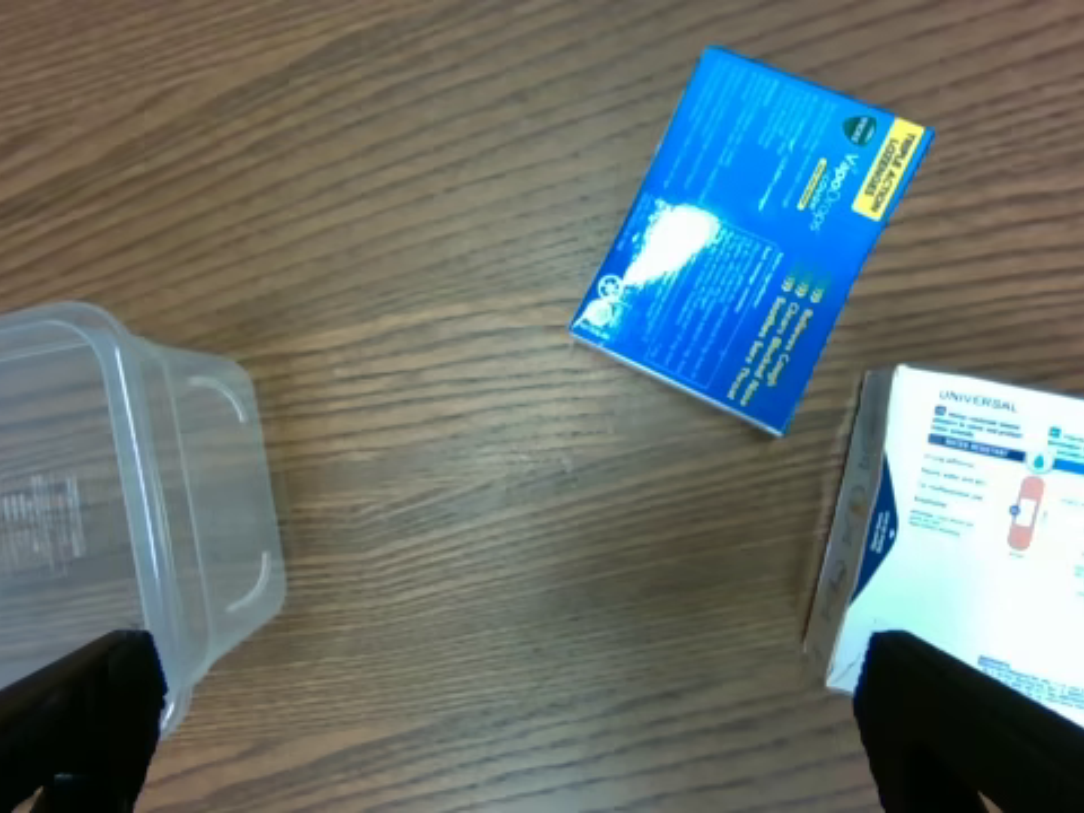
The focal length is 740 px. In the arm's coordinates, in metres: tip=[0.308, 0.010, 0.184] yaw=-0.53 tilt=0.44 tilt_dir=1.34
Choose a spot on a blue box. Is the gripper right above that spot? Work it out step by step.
Blue box: at (784, 165)
Where the gripper would land: (570, 489)
Gap right in the picture ~ 0.074 m
Gap up in the picture ~ 0.114 m
Picture right, in the arm's axes = (cos(yaw), sin(yaw)) = (cos(-0.53), sin(-0.53)) = (0.863, -0.506)
Picture up, in the arm's axes = (-sin(yaw), cos(yaw)) = (0.506, 0.863)
Move = gap right * picture right + gap up * picture up = 0.074 * (0.863, -0.506) + 0.114 * (0.506, 0.863) = (0.122, 0.061) m
Target = tip + move = (0.308, 0.010) + (0.122, 0.061) = (0.430, 0.071) m
Distance to move = sqrt(0.122**2 + 0.061**2) = 0.136 m
Lined up (within 0.02 m)? 0.136 >= 0.02, so no
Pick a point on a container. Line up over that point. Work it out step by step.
Container: at (32, 506)
Where the gripper would land: (570, 489)
Gap right in the picture ~ -0.240 m
Gap up in the picture ~ -0.014 m
Picture right, in the arm's axes = (cos(yaw), sin(yaw)) = (cos(-0.53), sin(-0.53)) = (0.863, -0.506)
Picture up, in the arm's axes = (-sin(yaw), cos(yaw)) = (0.506, 0.863)
Move = gap right * picture right + gap up * picture up = -0.240 * (0.863, -0.506) + (-0.014) * (0.506, 0.863) = (-0.214, 0.109) m
Target = tip + move = (0.308, 0.010) + (-0.214, 0.109) = (0.094, 0.119) m
Distance to move = sqrt((-0.214)**2 + 0.109**2) = 0.240 m
Lined up before moving (within 0.02 m)? 0.240 >= 0.02, so no
